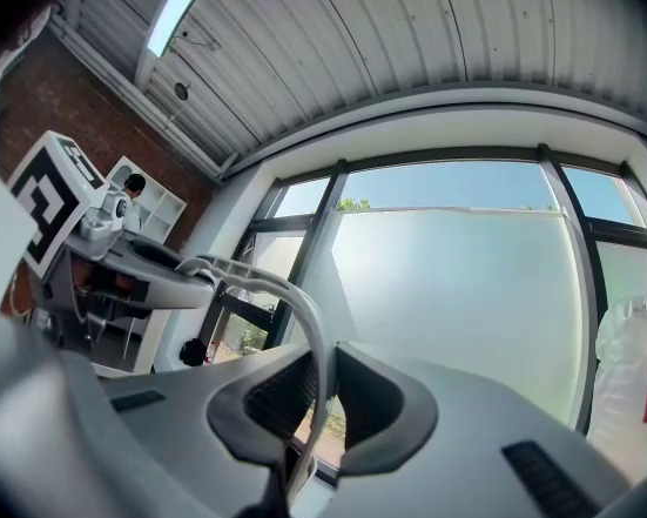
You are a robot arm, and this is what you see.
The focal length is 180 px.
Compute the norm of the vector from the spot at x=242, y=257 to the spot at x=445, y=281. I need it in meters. 1.72
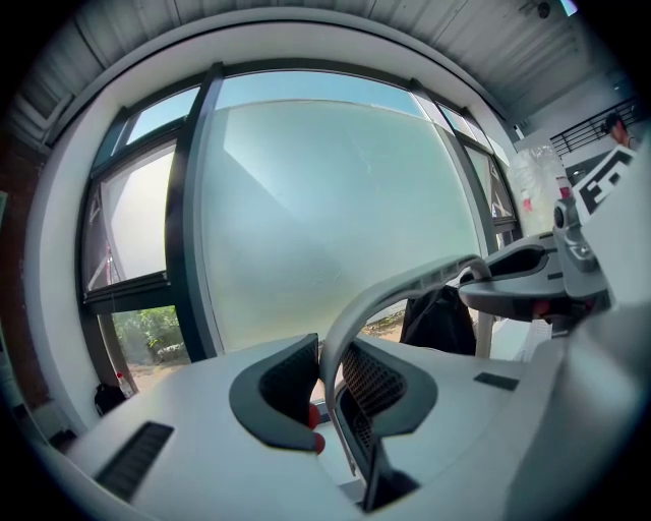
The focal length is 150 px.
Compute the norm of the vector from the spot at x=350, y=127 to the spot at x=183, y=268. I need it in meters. 0.99
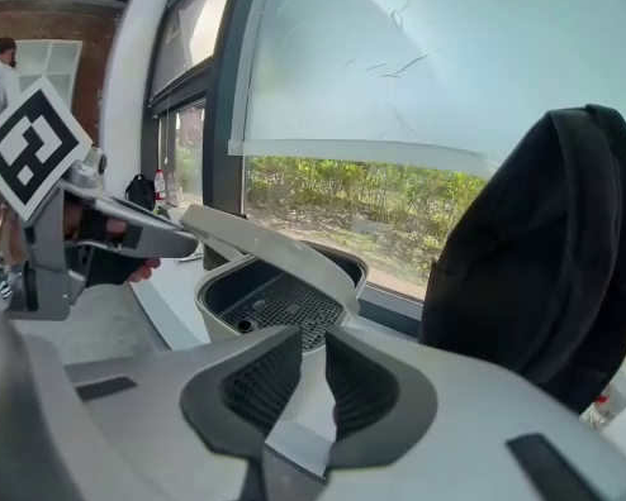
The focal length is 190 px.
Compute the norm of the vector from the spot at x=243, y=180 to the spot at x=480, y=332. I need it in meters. 0.74
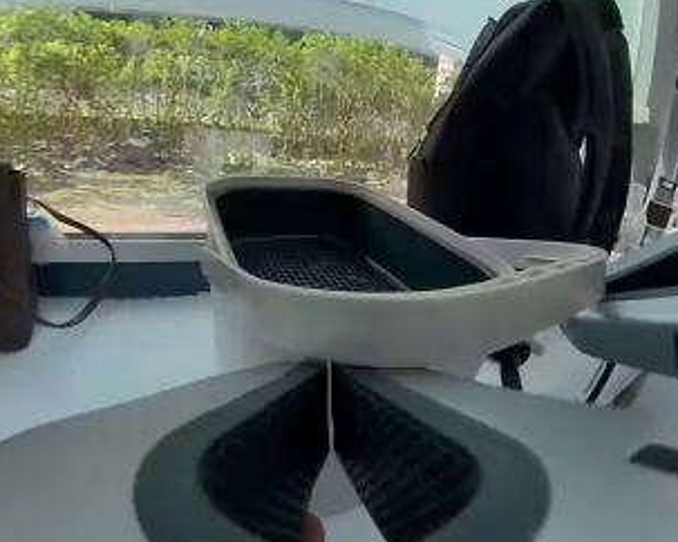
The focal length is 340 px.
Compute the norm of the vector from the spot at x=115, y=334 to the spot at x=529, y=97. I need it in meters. 0.59
